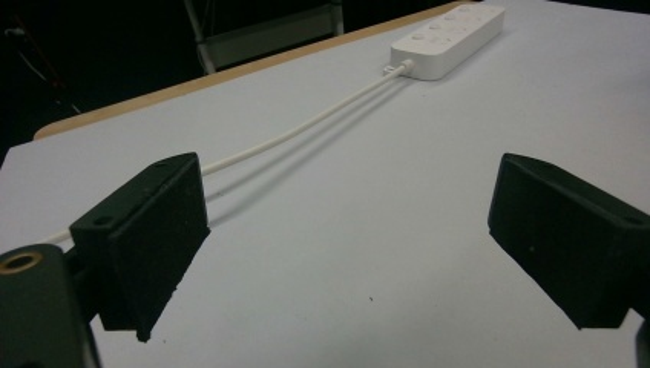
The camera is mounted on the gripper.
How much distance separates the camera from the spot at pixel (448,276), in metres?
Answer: 0.193 metres.
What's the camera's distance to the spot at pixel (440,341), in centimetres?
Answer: 16.6 centimetres.
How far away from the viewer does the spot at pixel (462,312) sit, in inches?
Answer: 6.9 inches.
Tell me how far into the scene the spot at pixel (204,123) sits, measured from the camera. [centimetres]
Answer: 37.6 centimetres.
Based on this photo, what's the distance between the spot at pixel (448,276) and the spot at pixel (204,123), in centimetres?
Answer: 30.3 centimetres.
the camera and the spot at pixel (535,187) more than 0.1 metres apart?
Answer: No.
